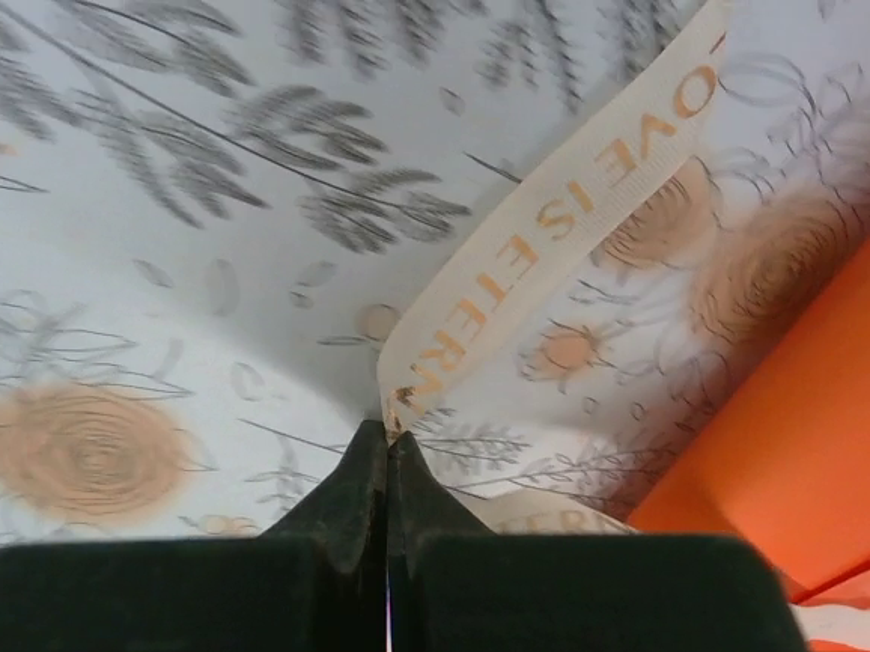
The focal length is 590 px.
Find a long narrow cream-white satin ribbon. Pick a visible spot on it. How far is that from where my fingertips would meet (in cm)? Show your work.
Where the fingertips would meet: pixel (387, 437), depth ≈ 14.9 cm
Long narrow cream-white satin ribbon: pixel (637, 142), depth ≈ 11.9 cm
Ahead = object depth − fingertip depth = 11.9 − 14.9 = -3.0 cm
Right of the fingertips ≈ 5.1 cm
Down from the fingertips ≈ -6.4 cm
Straight-line distance = √(ahead² + right² + down²) = √((-3.0)² + 5.1² + (-6.4)²) = 8.7 cm
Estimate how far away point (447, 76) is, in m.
0.107
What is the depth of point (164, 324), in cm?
12.6
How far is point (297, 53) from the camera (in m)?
0.101
